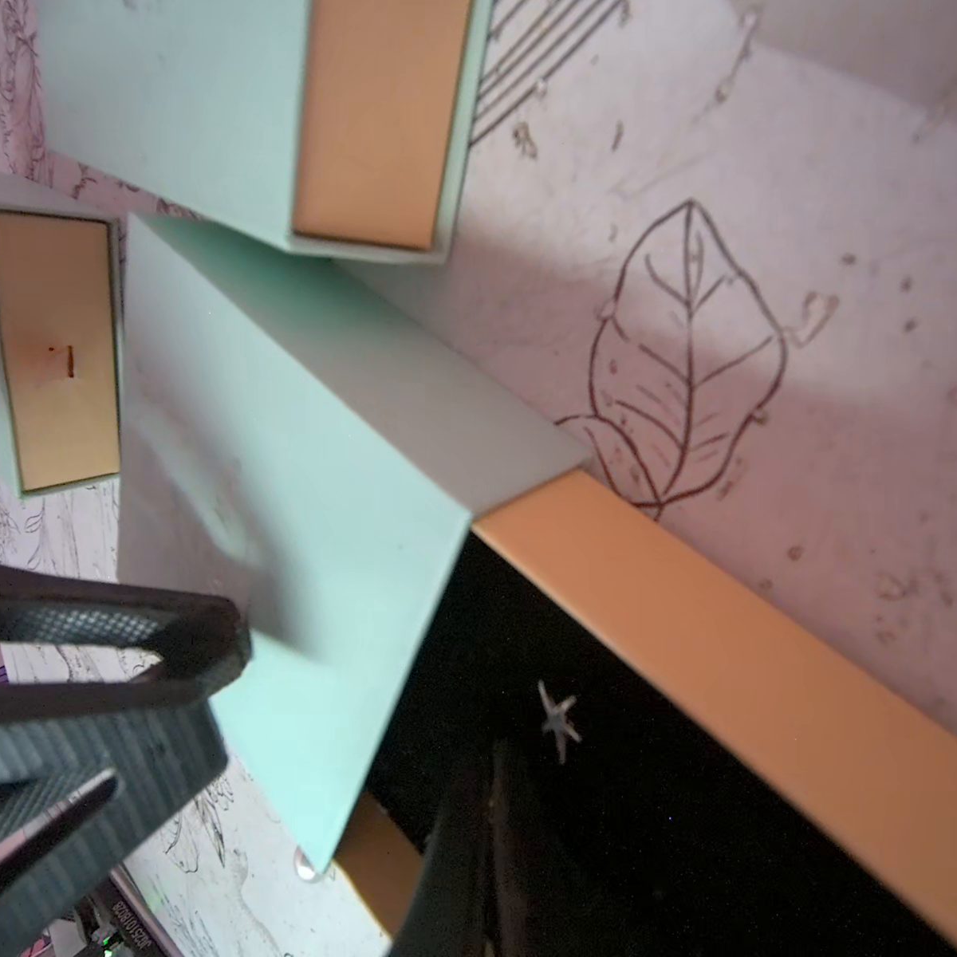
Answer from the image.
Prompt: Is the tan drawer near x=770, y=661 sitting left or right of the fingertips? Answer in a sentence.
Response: Horizontally, the tan drawer near x=770, y=661 is offset from the gripper to the right.

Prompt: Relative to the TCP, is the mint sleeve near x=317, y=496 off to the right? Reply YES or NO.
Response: NO

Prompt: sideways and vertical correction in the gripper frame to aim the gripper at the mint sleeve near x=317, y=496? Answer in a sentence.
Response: In the gripper's frame, pointing the fingers straight at the mint sleeve near x=317, y=496 calls for a shift of 2.8 cm to the left and 4.6 cm up.

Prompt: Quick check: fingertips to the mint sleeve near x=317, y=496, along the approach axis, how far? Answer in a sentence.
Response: Moving straight along its axis, the tool tip reaches the level of the mint sleeve near x=317, y=496 after 1.2 cm.

